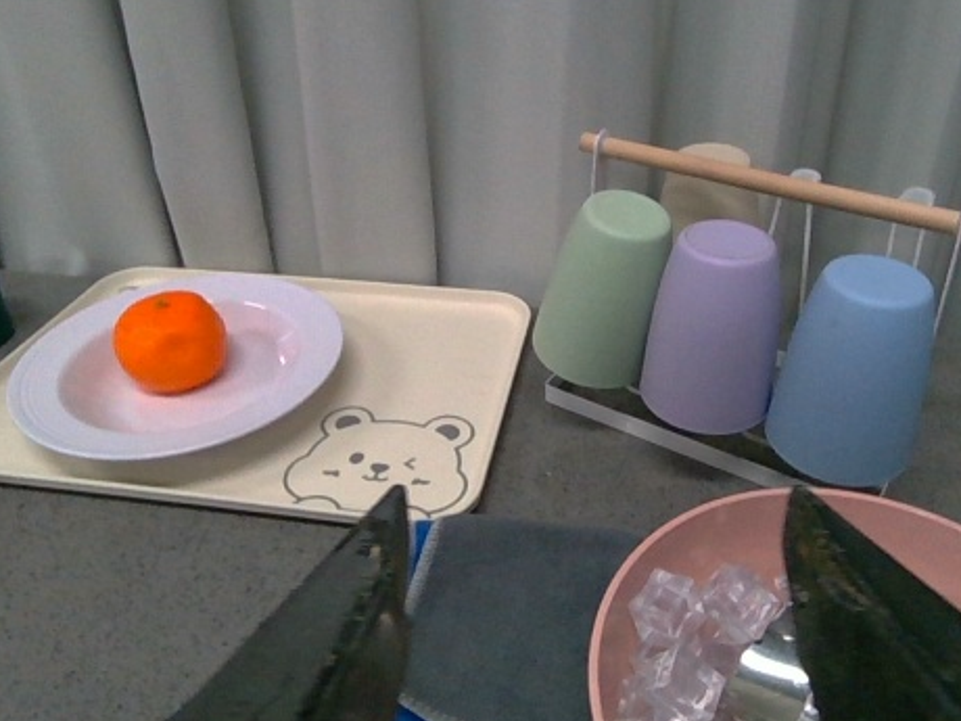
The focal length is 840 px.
Taking depth into account, the plate @ (270, 358) and the orange @ (170, 337) are 9 centimetres apart.
The orange @ (170, 337) measures 8 centimetres across.
In camera coordinates, the orange @ (170, 337) has a depth of 57 centimetres.
